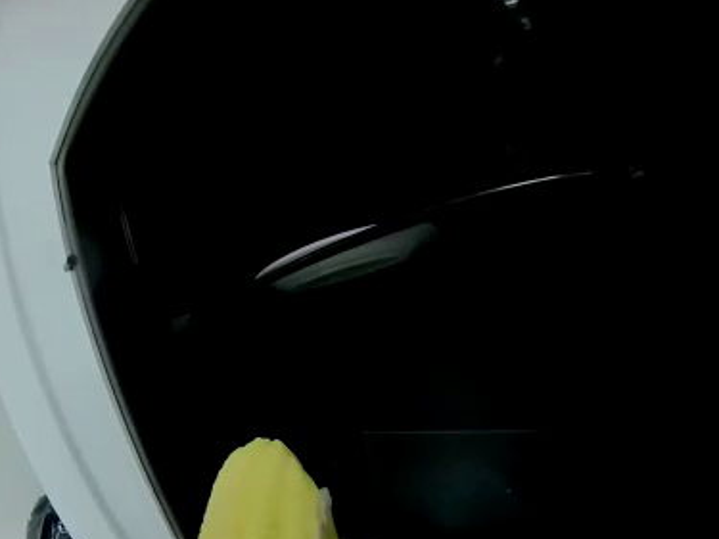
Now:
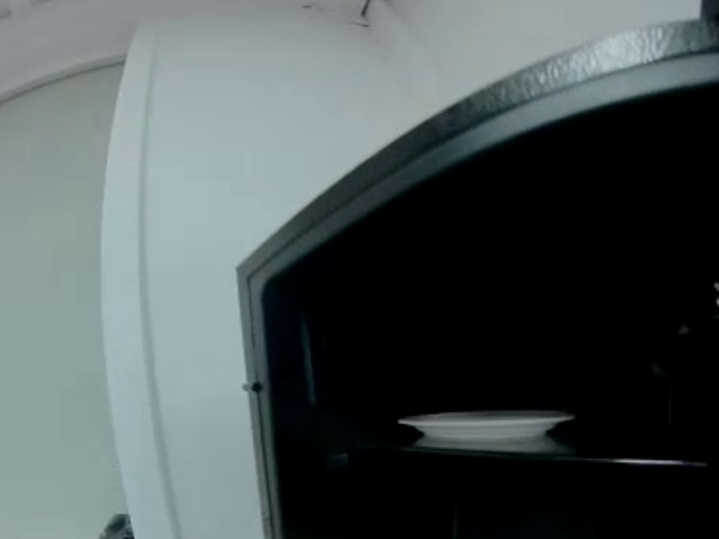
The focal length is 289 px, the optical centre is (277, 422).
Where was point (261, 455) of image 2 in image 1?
[90, 331]
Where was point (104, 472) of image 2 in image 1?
[15, 458]
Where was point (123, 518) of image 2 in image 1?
[45, 499]
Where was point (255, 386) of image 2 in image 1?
[71, 261]
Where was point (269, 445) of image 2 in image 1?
[92, 314]
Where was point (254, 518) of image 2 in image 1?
hidden
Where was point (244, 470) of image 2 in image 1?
hidden
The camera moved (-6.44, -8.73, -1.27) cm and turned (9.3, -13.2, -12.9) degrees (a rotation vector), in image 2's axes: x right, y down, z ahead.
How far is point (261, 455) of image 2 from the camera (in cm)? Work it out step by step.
Match in image 1: (90, 331)
Lens distortion: too large to triangulate
Estimated depth ~ 24.1 cm
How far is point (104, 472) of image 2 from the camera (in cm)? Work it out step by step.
Match in image 1: (15, 458)
Lens distortion: too large to triangulate
Estimated depth ~ 84.4 cm
